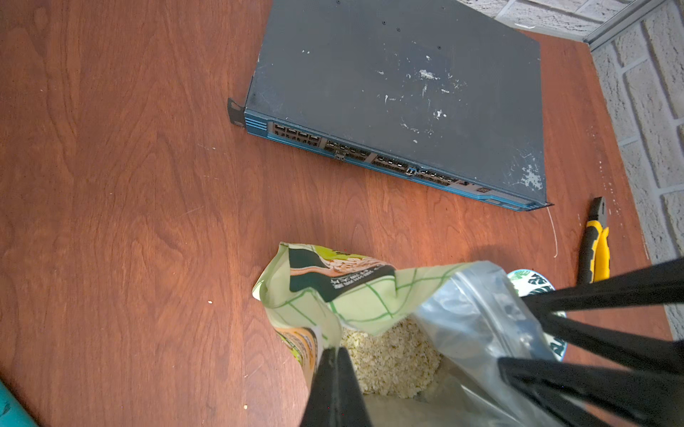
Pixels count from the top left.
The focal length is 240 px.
between the dark network switch located at x=399, y=93 and the spot at x=535, y=106 which is further from camera -> That's the spot at x=535, y=106.
Work out how far the dark network switch located at x=399, y=93 is from the spot at x=275, y=127. (in m) Round it. -> It's about 0.17 meters.
Give me the range from the camera to the spot at x=83, y=50. (in m) Round it. -> Around 0.27 meters.
How far does the camera sit from the spot at x=356, y=48? (in m) Round it. -> The depth is 0.32 meters.
